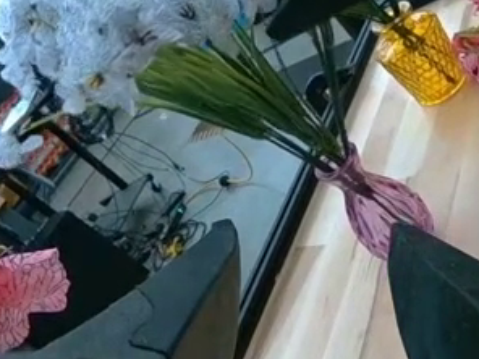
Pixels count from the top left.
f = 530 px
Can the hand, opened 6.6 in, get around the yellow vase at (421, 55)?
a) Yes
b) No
a) Yes
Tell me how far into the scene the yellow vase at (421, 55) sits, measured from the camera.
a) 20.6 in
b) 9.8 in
a) 20.6 in
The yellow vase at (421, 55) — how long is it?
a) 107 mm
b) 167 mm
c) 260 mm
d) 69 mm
a) 107 mm
